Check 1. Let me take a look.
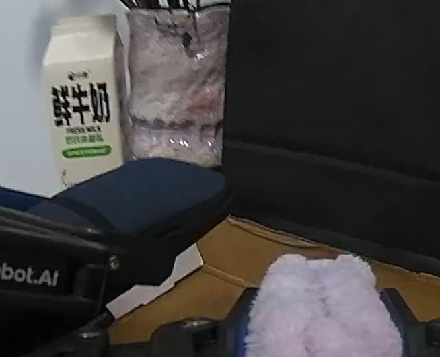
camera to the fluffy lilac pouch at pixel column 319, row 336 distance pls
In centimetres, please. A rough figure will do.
~9 cm
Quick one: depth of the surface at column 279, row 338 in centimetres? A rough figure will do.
~10 cm
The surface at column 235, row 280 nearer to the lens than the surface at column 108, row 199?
no
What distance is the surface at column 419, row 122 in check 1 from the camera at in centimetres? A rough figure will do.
~33 cm
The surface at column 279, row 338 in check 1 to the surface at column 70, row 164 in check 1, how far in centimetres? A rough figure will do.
~42 cm
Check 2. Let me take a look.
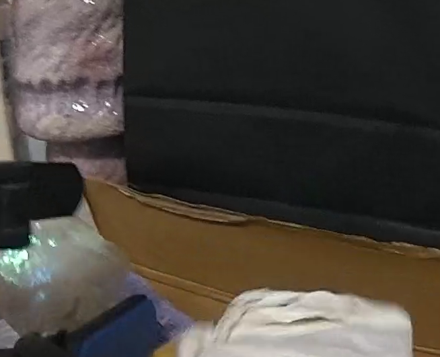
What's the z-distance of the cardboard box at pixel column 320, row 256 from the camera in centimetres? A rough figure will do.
~27 cm
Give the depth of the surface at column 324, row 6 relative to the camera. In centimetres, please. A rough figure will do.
~26 cm
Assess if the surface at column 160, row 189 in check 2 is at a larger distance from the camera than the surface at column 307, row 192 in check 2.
yes
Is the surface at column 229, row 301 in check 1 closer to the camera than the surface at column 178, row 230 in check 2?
no
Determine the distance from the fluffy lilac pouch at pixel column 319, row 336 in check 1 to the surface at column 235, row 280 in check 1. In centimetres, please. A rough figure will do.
~35 cm
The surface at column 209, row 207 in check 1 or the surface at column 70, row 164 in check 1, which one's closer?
the surface at column 209, row 207 in check 1
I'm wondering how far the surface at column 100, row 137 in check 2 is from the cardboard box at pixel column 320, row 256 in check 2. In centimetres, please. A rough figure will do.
~18 cm
